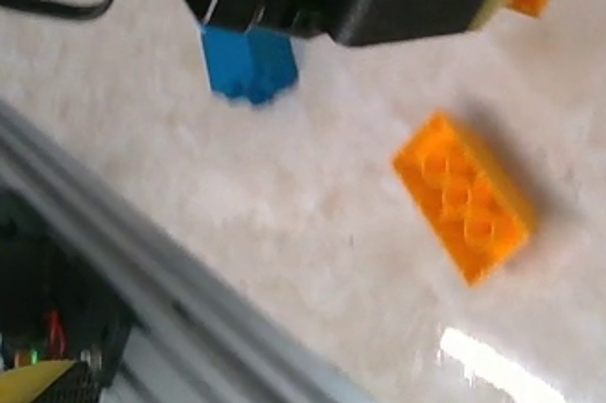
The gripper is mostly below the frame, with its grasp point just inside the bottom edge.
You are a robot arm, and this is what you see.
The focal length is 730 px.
**What's the distance from the claw tips to the small blue plastic brick? (in centimetres) Reply in plain English.**
Something like 27.0 cm.

**What's the distance from the claw tips to the orange lego seen at (483, 218)? (in centimetres) Reply in plain English.**
Something like 17.9 cm.

